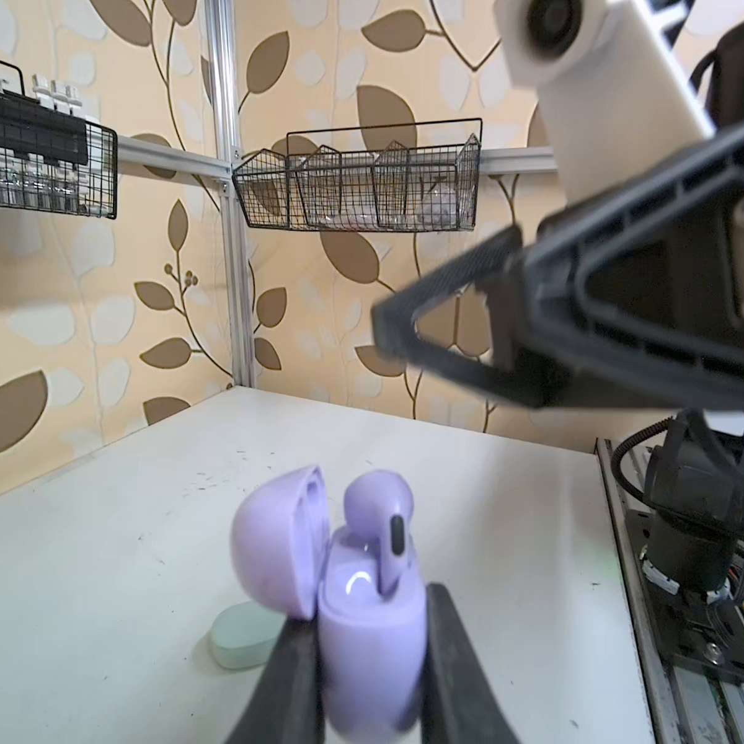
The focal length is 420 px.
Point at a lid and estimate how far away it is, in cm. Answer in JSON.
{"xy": [282, 518], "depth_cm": 7.8}
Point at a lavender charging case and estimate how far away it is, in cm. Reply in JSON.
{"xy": [310, 575], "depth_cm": 7.9}
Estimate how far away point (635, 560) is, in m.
0.42
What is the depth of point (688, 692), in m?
0.30
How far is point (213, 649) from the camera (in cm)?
31.7
